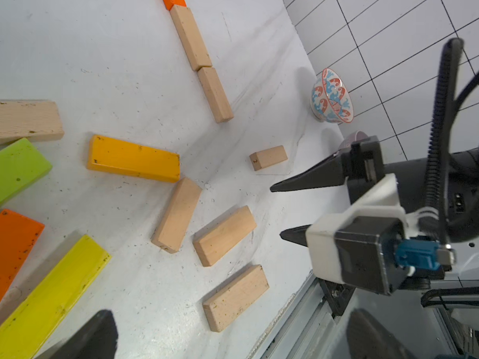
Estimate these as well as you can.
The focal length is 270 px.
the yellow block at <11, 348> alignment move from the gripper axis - Left: 0.14 m, down: 0.08 m.
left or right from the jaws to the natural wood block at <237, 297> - Right.
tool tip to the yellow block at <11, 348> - 0.17 m.
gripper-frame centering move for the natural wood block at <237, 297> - Right: 0.01 m, down: 0.16 m.
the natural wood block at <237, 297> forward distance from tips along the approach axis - 0.14 m.
